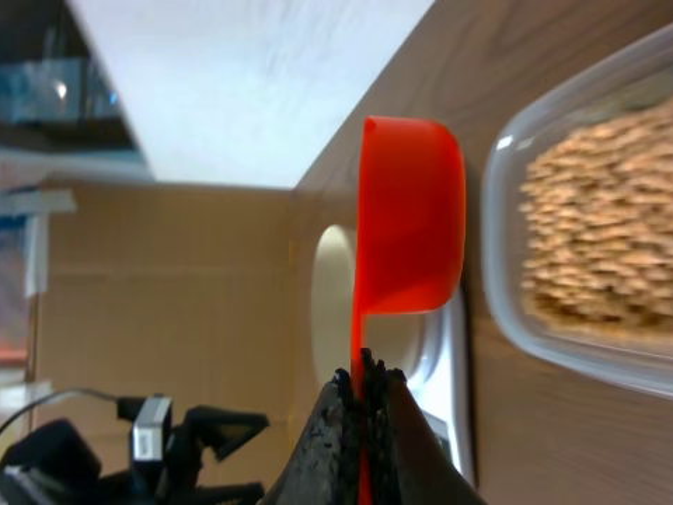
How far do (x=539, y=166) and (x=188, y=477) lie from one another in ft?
1.43

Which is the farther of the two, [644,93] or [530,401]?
[530,401]

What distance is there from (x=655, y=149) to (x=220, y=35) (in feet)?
1.64

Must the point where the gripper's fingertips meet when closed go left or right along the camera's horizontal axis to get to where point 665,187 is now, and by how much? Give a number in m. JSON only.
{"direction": "right", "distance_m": 0.117}

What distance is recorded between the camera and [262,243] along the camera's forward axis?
1.21 m

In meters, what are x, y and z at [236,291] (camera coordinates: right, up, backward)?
(-0.258, -0.099, -1.188)

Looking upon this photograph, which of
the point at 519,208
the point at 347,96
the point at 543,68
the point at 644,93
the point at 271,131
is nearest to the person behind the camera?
the point at 644,93

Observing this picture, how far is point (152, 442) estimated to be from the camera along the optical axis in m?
0.42

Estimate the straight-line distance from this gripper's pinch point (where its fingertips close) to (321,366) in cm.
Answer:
38.7

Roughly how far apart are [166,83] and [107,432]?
860 millimetres

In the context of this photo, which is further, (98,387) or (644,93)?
(98,387)

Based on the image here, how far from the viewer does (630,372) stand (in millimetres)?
154

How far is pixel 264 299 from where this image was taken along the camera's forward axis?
1.20 m

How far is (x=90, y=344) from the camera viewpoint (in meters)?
1.11

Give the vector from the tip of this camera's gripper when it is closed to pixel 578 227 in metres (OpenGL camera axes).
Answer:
(0.105, 0.045, -0.104)

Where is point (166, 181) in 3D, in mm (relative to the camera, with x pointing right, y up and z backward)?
(-434, 181, -1175)

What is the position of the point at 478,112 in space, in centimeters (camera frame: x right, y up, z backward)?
(11.8, 11.6, -37.1)

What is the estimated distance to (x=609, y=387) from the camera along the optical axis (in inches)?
9.59

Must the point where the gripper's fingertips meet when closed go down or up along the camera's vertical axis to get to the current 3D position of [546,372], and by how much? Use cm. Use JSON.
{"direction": "down", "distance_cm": 4.4}

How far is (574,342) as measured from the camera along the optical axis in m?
0.19

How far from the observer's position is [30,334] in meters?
1.10

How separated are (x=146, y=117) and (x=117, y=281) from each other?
51.3 centimetres

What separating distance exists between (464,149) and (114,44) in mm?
459

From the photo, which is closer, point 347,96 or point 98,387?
point 347,96

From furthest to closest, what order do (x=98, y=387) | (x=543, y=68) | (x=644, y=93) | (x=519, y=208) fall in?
(x=98, y=387) → (x=543, y=68) → (x=519, y=208) → (x=644, y=93)

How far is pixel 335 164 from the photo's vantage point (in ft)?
2.63

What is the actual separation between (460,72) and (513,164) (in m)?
0.21
